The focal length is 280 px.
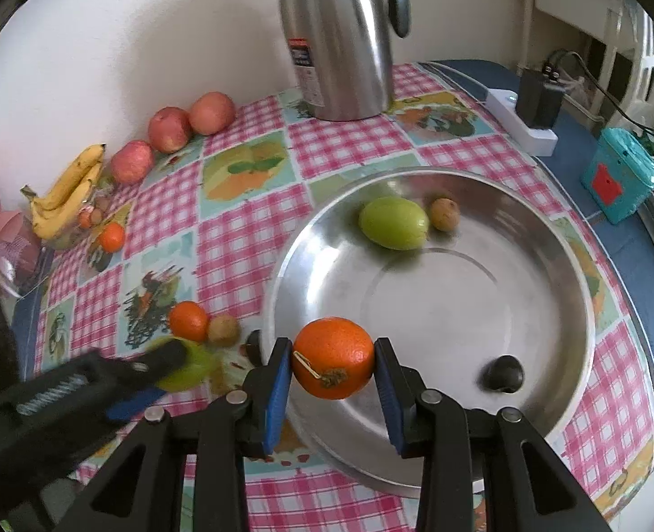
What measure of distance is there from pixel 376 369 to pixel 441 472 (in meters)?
0.06

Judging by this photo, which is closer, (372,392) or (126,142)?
(372,392)

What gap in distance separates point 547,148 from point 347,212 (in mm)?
259

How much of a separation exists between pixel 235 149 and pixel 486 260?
0.31 meters

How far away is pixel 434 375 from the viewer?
16.1cm

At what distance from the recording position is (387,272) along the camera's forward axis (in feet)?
0.67

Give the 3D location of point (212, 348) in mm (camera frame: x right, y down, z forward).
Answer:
(-93, 65, 201)

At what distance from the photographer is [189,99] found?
352mm

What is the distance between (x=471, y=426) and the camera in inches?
2.51

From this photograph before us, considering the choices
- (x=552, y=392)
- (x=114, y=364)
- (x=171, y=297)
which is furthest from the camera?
(x=171, y=297)

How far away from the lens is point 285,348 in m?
0.10

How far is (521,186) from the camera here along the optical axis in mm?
215

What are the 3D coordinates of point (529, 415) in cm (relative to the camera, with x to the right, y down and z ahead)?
(13.2, 9.6, 12.3)

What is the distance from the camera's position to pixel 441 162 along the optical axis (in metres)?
0.24

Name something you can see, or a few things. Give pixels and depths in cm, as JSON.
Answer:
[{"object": "dark round fruit", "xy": [504, 373], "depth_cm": 13.5}, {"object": "steel thermos jug", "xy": [340, 44], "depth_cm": 22.2}, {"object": "small brown fruit", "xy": [443, 214], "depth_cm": 19.5}, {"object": "table", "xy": [242, 245], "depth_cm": 24.2}, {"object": "small tangerine", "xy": [110, 237], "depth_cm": 26.4}, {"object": "green fruit", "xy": [394, 228], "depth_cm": 18.8}]

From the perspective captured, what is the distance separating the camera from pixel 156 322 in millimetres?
223

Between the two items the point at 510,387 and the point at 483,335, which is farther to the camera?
the point at 483,335

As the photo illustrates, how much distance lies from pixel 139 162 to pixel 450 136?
1.423ft
